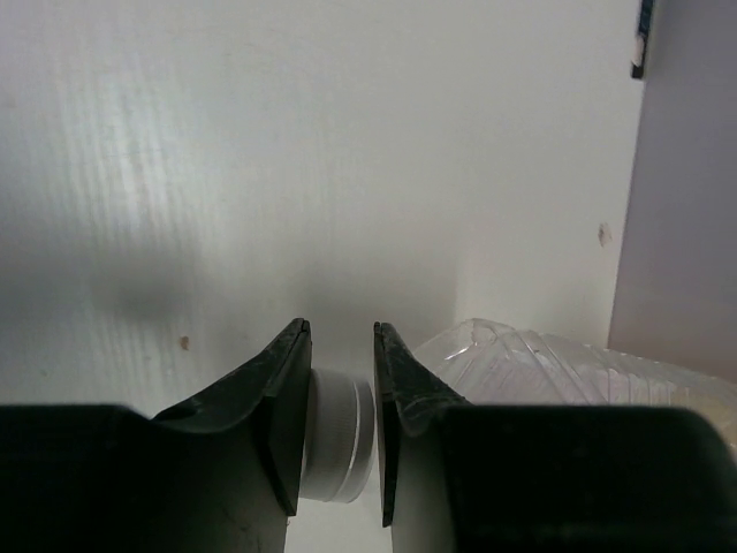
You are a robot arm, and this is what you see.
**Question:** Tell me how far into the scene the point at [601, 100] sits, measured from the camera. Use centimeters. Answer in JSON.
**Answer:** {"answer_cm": 42.0}

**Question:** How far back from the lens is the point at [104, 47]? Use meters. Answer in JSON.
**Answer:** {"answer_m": 0.166}

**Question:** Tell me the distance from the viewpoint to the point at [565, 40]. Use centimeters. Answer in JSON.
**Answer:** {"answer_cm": 36.2}

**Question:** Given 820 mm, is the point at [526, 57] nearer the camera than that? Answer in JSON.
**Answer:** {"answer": true}

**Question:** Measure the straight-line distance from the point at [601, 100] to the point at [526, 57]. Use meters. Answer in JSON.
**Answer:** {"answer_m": 0.135}

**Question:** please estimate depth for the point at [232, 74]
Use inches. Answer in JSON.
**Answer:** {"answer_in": 7.8}

